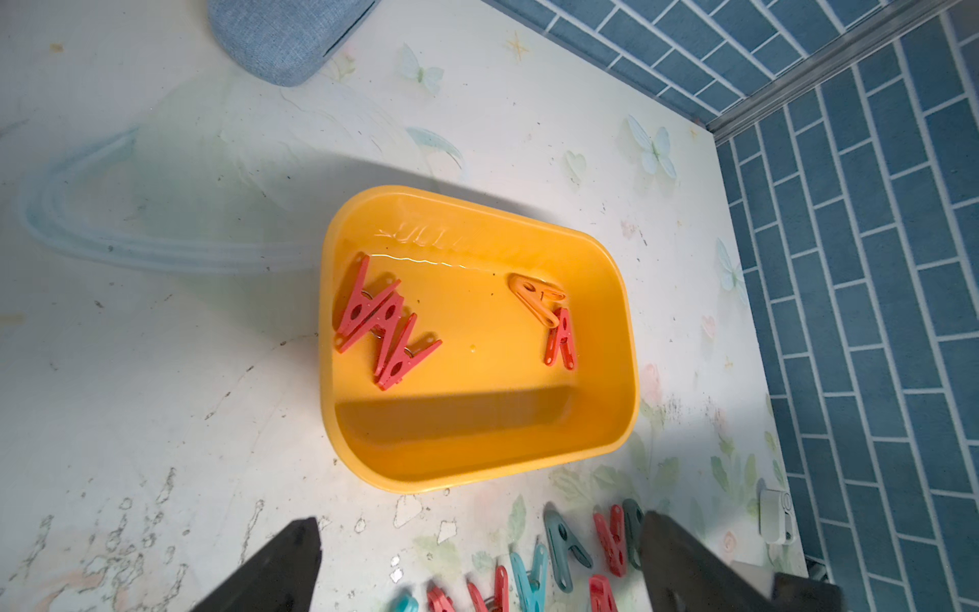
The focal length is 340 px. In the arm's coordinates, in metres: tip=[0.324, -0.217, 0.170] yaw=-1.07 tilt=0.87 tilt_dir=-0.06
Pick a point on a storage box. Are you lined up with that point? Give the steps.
Storage box: pixel (631, 372)
Going straight down, the gripper lands at: (379, 472)
Offset right in the image ~ 0.208 m
Offset up in the image ~ 0.057 m
Image right, in the arm's axes = (cos(yaw), sin(yaw)) = (cos(-1.07), sin(-1.07)) = (0.480, -0.877)
Image up, in the arm's axes = (-sin(yaw), cos(yaw)) = (0.877, 0.480)
Move = offset right * image right + offset up * image up = 0.208 * (0.480, -0.877) + 0.057 * (0.877, 0.480) = (0.150, -0.155) m
New position = tip + move = (0.324, -0.217) + (0.150, -0.155) = (0.474, -0.372) m
Length of the move = sqrt(0.150**2 + (-0.155)**2) = 0.216 m
Lined up (within 0.02 m)? 0.216 >= 0.02, so no
